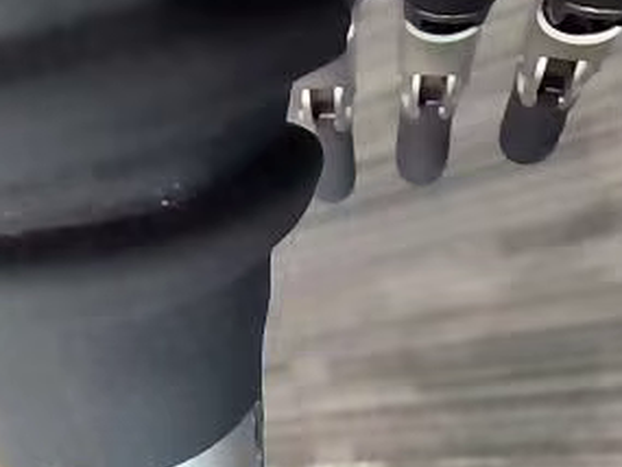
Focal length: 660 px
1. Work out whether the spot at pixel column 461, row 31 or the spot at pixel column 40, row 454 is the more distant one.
the spot at pixel column 461, row 31
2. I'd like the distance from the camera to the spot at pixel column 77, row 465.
approximately 2.5 in
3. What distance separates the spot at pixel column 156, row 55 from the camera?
approximately 2.0 in
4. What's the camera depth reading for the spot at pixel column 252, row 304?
approximately 2.7 in
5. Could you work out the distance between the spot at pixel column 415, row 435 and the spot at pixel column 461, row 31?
approximately 20.0 in
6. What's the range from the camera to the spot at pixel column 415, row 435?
approximately 23.3 in
